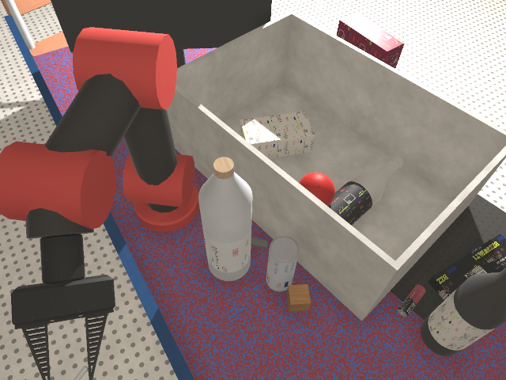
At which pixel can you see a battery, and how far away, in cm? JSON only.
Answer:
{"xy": [411, 301], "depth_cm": 77.4}

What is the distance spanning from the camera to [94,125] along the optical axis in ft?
1.796

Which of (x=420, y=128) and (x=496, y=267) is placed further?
(x=420, y=128)

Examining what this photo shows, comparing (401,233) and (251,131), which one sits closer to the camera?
(401,233)

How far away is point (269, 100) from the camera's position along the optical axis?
3.738ft

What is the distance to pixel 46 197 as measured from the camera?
511mm

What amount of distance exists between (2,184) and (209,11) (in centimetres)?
65.6

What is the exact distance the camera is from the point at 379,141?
3.359 feet

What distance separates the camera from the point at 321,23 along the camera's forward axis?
257.6cm

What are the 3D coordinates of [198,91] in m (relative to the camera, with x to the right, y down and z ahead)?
(-0.129, -0.230, 0.943)

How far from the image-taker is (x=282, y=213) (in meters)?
0.772

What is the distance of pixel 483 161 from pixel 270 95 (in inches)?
22.51

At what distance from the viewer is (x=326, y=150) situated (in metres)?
1.029

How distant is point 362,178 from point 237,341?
428mm

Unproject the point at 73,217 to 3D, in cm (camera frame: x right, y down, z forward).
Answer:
(-23.2, 3.5, 52.2)

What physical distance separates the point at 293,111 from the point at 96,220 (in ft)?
2.277

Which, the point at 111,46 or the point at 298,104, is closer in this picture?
the point at 111,46

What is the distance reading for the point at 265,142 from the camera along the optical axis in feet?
3.140

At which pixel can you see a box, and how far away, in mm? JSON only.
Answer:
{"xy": [279, 134], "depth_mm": 972}
